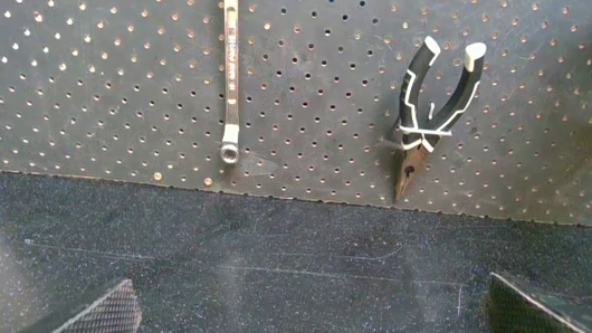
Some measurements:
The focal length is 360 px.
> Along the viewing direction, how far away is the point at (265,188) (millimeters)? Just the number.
376
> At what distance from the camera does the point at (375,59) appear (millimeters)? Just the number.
314
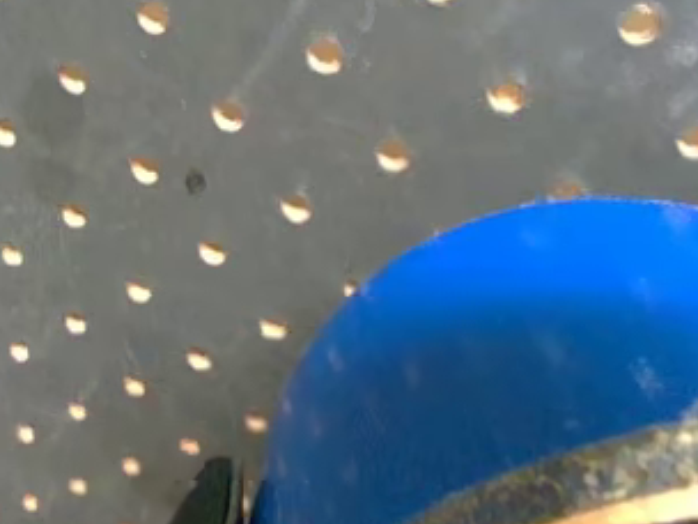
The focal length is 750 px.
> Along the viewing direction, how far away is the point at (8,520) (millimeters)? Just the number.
182
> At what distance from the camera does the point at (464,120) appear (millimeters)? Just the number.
112
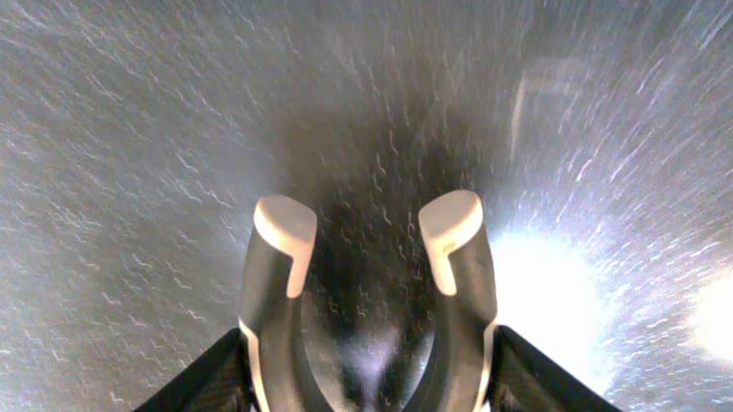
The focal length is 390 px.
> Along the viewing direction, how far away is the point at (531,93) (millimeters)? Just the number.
106
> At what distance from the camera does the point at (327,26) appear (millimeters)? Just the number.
105
